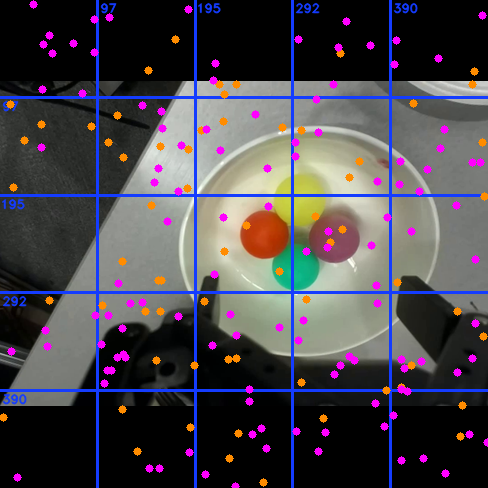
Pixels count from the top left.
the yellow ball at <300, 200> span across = 1.5 in.
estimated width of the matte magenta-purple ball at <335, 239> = 1.5 in.
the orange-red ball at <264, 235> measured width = 1.5 in.
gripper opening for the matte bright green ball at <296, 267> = 1.5 in.
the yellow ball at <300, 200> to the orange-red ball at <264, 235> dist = 1.5 in.
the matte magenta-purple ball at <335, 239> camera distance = 10.1 in.
